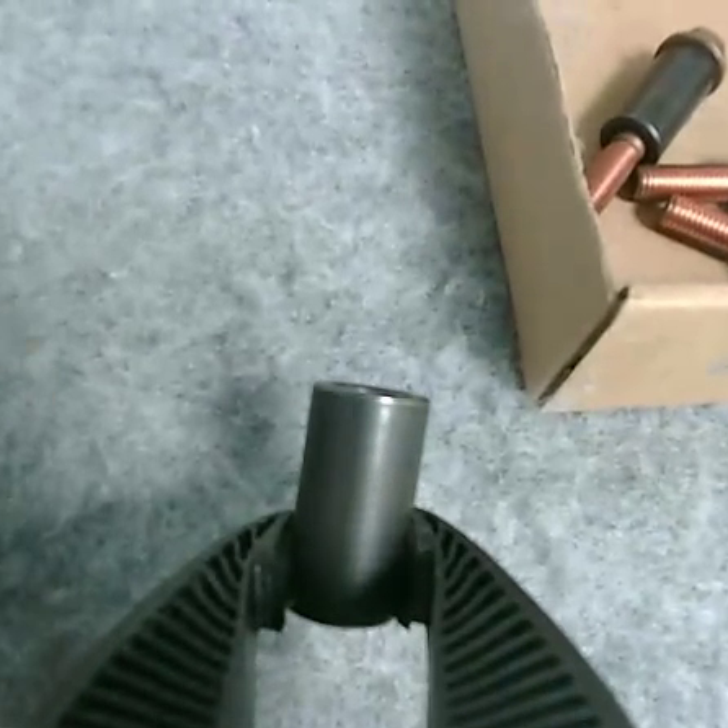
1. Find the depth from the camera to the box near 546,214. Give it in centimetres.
Approximately 15.9 cm
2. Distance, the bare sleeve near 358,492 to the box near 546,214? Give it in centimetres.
Approximately 8.1 cm
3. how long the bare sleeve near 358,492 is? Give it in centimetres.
Approximately 3.8 cm
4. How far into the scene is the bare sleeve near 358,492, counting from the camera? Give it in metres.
Approximately 0.114 m
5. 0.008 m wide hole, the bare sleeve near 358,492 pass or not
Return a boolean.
False
